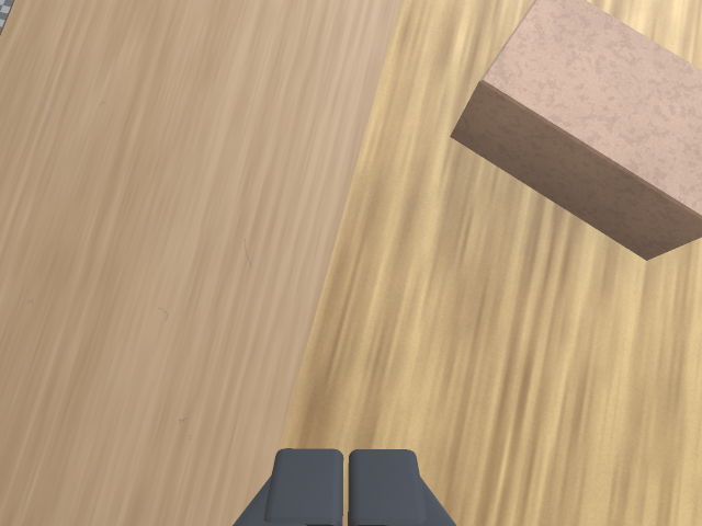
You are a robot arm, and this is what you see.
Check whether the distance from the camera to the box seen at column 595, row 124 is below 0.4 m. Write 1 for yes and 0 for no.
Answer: 1
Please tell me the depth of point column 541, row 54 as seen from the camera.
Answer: 0.192 m.
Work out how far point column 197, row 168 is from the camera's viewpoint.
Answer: 0.218 m.
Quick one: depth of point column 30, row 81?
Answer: 0.221 m.
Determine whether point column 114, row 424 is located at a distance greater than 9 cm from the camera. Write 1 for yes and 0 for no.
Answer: 1
